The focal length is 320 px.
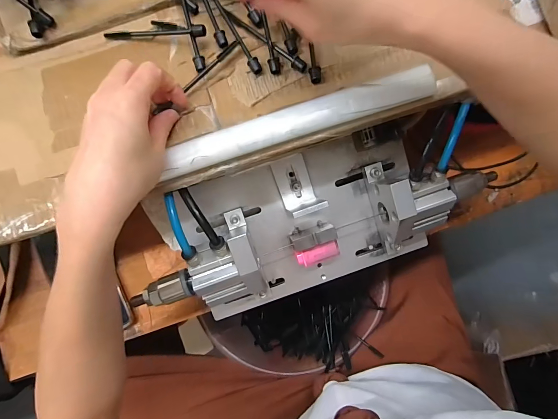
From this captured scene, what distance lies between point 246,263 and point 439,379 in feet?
1.13

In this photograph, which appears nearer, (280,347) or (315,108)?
(315,108)

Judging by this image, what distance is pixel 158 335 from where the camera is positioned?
0.62 m

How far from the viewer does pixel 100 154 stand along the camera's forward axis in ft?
0.68

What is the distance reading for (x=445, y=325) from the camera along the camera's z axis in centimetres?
49.1

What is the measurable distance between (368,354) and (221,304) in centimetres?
29.2

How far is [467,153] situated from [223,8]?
0.35 m

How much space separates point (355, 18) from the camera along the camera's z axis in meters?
0.20

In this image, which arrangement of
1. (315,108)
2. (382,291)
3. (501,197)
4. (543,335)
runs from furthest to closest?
(543,335), (382,291), (501,197), (315,108)

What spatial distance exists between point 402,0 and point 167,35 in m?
0.22

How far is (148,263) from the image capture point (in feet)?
1.34

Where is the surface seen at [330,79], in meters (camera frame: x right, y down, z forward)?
(0.048, -0.117, 0.288)

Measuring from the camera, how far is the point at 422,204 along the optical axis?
0.33 metres

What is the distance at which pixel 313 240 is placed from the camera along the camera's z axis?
34.2 centimetres

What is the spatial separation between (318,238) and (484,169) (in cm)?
25.7

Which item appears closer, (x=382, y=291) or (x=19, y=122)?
(x=19, y=122)

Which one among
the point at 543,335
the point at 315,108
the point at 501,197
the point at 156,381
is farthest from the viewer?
the point at 543,335

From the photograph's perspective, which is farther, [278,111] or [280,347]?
[280,347]

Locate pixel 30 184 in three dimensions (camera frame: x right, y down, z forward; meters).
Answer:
(-0.223, -0.022, 0.292)

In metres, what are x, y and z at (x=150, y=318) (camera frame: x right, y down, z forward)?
(-0.159, 0.137, 0.395)

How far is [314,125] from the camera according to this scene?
27.0 cm

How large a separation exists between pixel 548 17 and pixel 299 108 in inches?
9.60

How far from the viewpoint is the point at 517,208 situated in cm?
92.0
